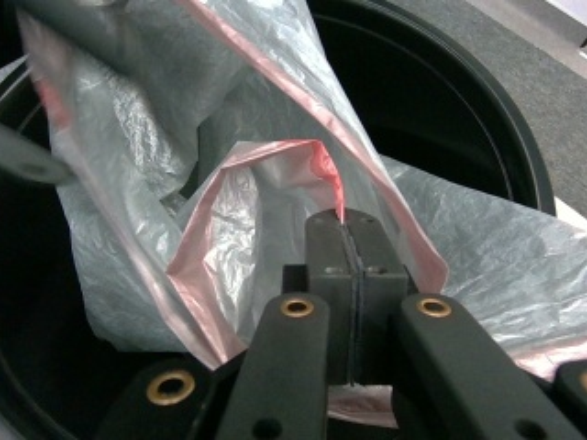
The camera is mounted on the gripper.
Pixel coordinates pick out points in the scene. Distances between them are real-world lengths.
Operator: Tell me the distance between the spot at pixel (x=435, y=46) and the spot at pixel (x=37, y=275). No need to be exact. Write numbers in words.
Robot: two hundred twenty-four millimetres
Operator: What depth does the camera see the spot at pixel (x=347, y=242) at? No need to be exact. Write numbers in words.
Robot: ninety-three millimetres
Operator: Pick the farther one: the spot at pixel (x=274, y=356) or the spot at pixel (x=37, y=275).
Robot: the spot at pixel (x=37, y=275)
Operator: Any idea how far the spot at pixel (x=413, y=57) is from the spot at pixel (x=428, y=81)? No need to be exact. Write numbers in words.
Robot: fifteen millimetres
